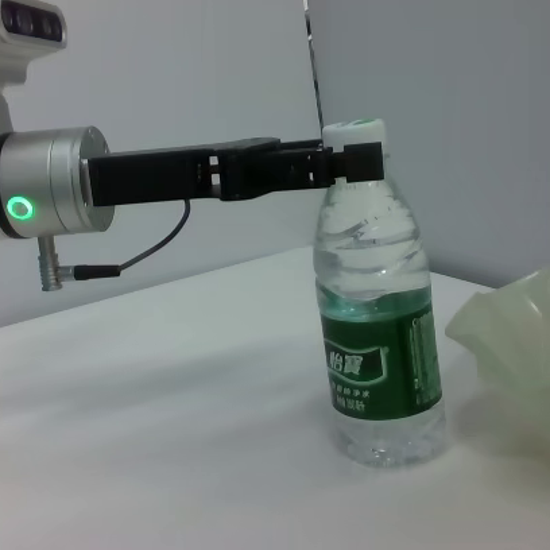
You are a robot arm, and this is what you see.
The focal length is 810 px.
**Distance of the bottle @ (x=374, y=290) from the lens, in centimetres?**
approx. 40.4 cm

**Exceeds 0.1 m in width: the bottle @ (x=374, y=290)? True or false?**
false

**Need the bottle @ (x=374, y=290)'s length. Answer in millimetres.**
approx. 147 mm

